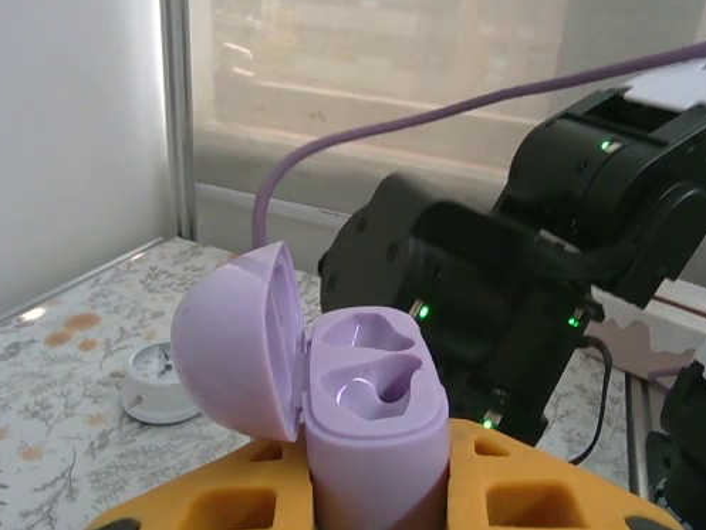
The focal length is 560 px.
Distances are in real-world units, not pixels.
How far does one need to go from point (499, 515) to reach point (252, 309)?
41 millimetres

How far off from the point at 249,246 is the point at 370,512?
0.959m

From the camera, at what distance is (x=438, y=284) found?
8.19 inches

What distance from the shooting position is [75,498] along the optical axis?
46.4 centimetres

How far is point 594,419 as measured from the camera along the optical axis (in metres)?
0.592

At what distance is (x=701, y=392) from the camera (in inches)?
16.61

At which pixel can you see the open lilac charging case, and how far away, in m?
(364, 425), 0.072 m

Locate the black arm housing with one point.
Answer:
[421, 311]

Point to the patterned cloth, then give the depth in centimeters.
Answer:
[49,439], 52.0 centimeters

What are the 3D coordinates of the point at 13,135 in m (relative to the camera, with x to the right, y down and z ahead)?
(-0.423, -0.161, 0.699)

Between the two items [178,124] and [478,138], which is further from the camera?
[178,124]

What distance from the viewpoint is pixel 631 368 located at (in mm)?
664

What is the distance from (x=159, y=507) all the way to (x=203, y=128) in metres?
0.971

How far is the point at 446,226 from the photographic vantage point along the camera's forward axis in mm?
209

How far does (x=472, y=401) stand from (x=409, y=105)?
0.647m

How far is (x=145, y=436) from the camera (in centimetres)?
53.1

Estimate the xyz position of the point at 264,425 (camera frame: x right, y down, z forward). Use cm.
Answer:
(-1.2, 2.2, 7.6)

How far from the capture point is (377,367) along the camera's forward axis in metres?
0.082

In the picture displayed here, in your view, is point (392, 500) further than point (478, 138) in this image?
No

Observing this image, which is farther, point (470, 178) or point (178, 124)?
point (178, 124)
